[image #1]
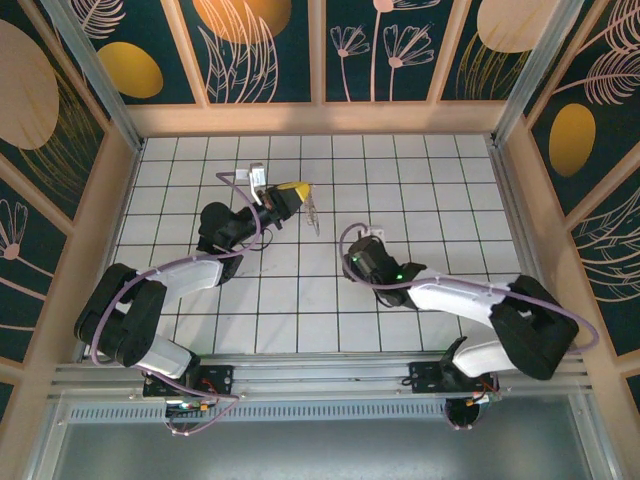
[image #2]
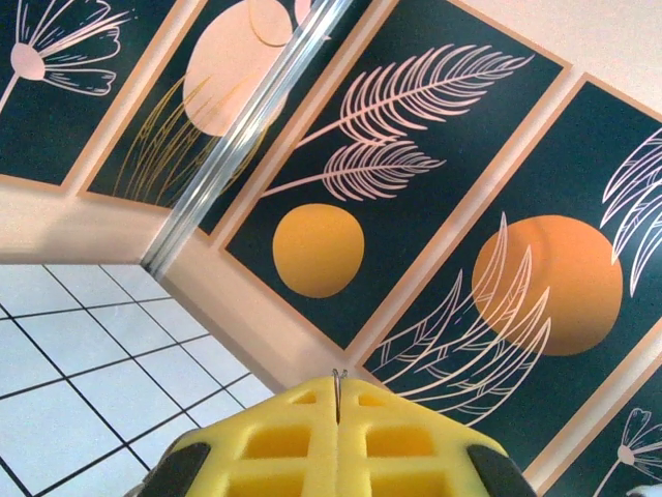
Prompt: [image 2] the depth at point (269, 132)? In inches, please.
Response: 31.5 in

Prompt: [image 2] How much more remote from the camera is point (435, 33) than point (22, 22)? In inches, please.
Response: 12.6 in

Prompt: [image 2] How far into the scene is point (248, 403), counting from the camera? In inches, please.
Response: 24.2 in

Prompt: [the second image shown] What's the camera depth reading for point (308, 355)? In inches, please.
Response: 30.2 in

